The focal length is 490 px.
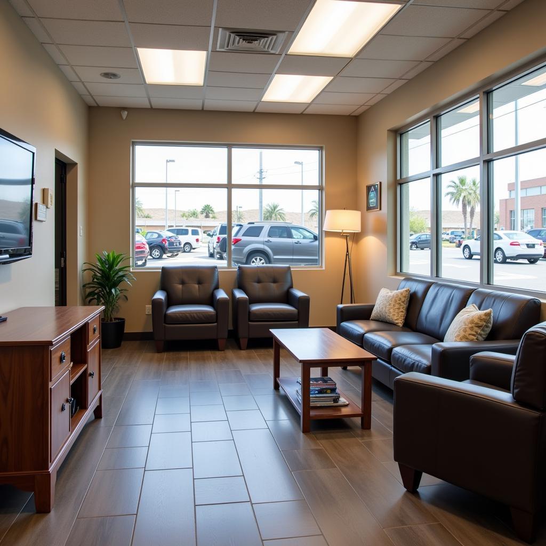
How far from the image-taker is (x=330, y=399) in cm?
317

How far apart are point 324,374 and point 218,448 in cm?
139

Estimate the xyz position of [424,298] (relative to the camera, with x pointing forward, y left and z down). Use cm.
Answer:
(427, -131, 22)

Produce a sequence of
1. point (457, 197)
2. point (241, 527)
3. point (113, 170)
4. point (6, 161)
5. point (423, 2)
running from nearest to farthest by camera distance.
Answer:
point (241, 527)
point (6, 161)
point (423, 2)
point (457, 197)
point (113, 170)

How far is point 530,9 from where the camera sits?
319 cm

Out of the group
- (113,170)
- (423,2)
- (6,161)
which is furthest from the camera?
(113,170)

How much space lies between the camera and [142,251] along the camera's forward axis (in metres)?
6.01

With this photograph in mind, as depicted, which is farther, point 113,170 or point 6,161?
point 113,170

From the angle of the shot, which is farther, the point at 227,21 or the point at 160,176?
the point at 160,176

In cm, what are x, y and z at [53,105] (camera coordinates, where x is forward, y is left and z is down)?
(421, 188, -143)

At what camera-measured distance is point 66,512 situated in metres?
2.05

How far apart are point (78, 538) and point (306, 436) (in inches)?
55.4

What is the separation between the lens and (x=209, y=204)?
6117 millimetres

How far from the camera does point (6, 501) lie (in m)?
2.13

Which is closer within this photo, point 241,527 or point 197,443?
point 241,527

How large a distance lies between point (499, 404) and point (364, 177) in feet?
14.7

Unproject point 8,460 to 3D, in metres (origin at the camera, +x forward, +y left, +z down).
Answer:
(2.06, 1.11, 0.79)

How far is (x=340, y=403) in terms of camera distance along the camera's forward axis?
10.5ft

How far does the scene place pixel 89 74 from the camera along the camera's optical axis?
4.56 metres

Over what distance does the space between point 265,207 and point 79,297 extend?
244 centimetres

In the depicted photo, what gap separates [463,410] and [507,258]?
210 cm

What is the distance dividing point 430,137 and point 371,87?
817 mm

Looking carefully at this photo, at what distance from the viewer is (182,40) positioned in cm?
386
